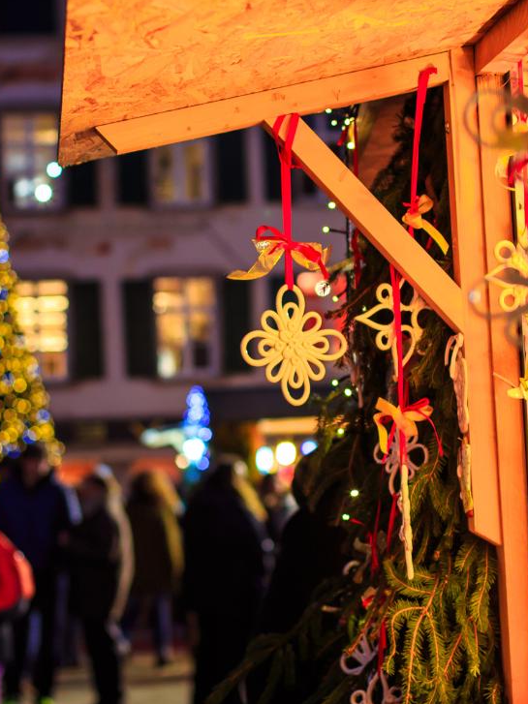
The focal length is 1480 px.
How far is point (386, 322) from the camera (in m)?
4.15
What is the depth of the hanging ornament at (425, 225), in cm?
407.4
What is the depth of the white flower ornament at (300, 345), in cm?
415.2
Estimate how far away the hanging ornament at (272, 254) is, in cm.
414.5
